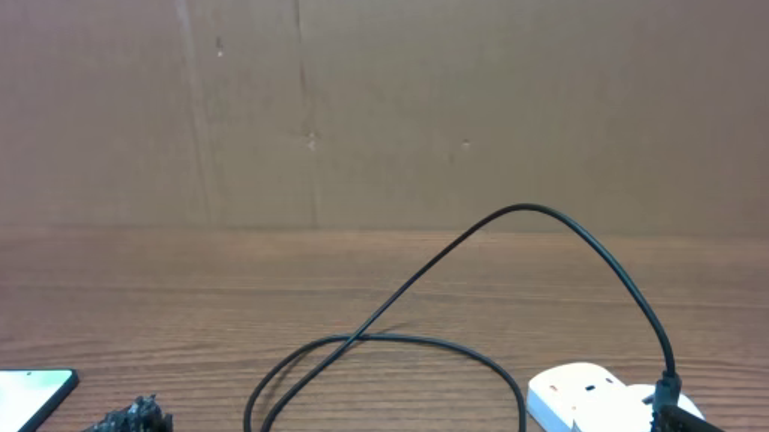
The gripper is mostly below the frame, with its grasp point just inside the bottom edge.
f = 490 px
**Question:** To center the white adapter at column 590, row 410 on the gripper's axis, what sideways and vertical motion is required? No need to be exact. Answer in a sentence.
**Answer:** To center the white adapter at column 590, row 410 on the tool axis, the gripper moves 10cm right and 13cm down.

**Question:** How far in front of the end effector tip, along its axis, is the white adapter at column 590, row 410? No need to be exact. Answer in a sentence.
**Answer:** In the pointing direction, the distance still to close between the jaws and the white adapter at column 590, row 410 is 14cm.

